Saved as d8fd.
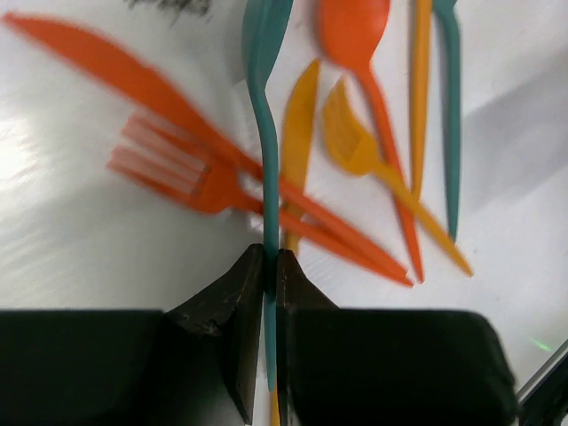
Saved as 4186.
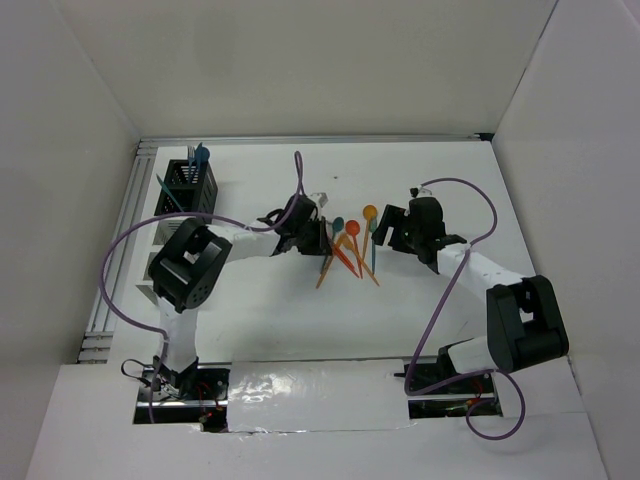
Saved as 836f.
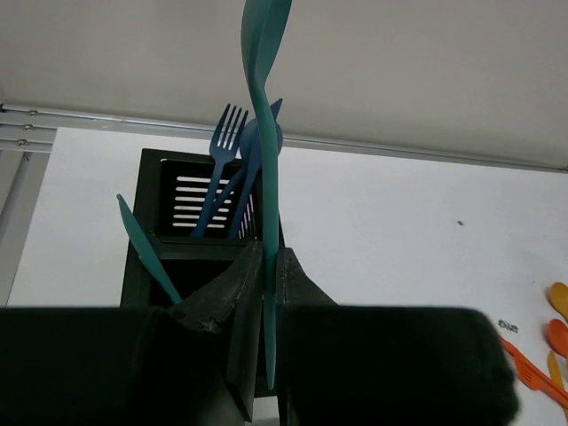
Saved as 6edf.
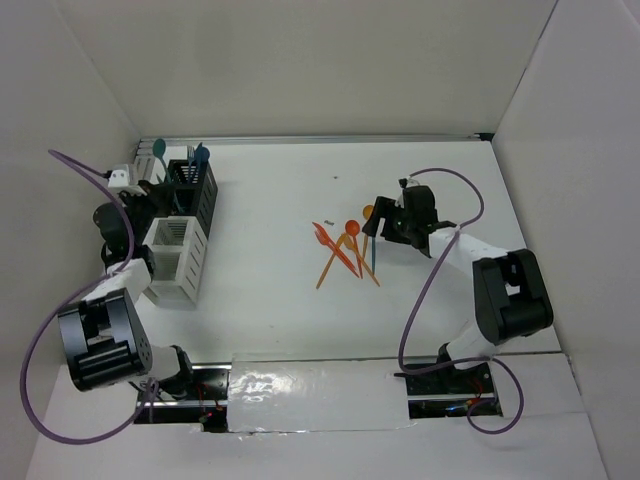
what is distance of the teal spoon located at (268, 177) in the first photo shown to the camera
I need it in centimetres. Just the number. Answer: 13.2
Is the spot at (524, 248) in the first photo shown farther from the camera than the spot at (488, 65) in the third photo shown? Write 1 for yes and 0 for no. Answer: 0
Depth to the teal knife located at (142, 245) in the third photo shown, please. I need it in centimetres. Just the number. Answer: 19.8
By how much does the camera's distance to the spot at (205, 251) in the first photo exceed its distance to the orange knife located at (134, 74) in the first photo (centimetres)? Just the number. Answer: 2.9
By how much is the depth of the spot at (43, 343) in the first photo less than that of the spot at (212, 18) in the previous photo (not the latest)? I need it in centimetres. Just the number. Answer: 39.1
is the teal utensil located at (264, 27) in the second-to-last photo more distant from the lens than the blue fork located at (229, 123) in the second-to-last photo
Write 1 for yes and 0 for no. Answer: 0
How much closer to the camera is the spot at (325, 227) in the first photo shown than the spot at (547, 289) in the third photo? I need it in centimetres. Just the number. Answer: 34.6
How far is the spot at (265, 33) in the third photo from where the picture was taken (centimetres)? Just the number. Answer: 11.2
